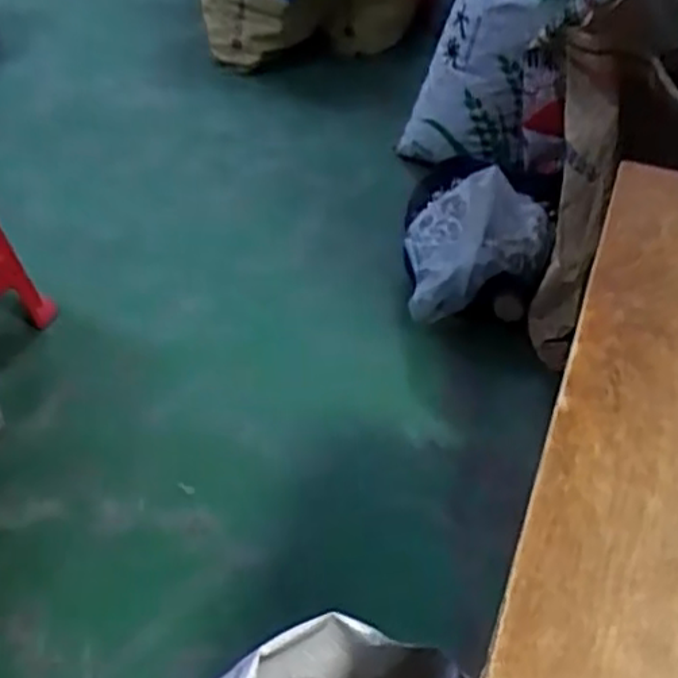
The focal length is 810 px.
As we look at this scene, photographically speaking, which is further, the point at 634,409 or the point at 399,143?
the point at 399,143

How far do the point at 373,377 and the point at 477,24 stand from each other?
2.437ft

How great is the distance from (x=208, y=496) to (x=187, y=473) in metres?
0.064

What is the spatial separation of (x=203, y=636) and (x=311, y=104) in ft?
5.112

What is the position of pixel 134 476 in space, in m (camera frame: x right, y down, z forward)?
(-0.341, 0.237, 1.406)

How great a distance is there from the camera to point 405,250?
161.8cm

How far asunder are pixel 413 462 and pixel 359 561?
24.0cm

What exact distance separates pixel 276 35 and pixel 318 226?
0.582 m

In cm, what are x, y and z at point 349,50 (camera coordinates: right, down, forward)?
(4.0, -77.1, 238.0)

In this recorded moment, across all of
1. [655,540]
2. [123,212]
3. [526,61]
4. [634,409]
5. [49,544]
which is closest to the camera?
[655,540]

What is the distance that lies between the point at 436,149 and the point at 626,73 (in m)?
0.785

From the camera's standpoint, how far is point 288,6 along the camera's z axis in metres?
2.199

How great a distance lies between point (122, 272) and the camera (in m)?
1.936

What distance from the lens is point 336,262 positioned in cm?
178.3

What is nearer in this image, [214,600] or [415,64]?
[214,600]

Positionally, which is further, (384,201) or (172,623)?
(384,201)

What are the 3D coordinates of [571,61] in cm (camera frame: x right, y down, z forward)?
(34.7, -40.2, 124.0)

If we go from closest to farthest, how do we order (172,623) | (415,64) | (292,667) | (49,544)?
(292,667) < (172,623) < (49,544) < (415,64)

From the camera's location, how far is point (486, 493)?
126.9cm

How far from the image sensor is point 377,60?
2375mm

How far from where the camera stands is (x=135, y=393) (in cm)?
154.1

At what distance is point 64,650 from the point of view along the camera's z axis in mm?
1158

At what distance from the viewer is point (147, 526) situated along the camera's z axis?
4.323ft
